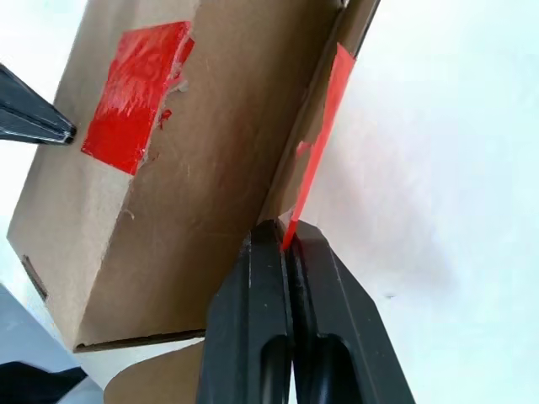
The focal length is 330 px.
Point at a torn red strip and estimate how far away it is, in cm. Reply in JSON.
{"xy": [152, 54], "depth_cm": 9.8}
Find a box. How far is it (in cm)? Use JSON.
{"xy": [133, 218], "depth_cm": 9.2}
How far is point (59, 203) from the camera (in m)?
0.122
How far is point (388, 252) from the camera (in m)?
0.135
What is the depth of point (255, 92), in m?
0.110
